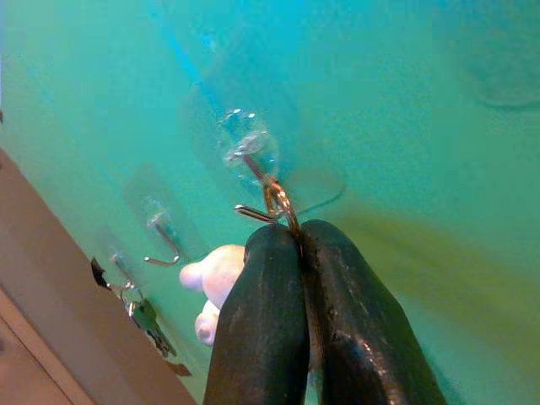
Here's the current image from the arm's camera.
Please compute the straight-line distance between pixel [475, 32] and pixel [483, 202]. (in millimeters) 37
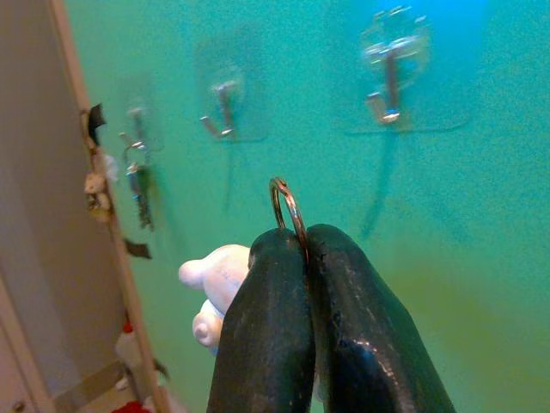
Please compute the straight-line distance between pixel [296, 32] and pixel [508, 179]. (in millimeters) 99
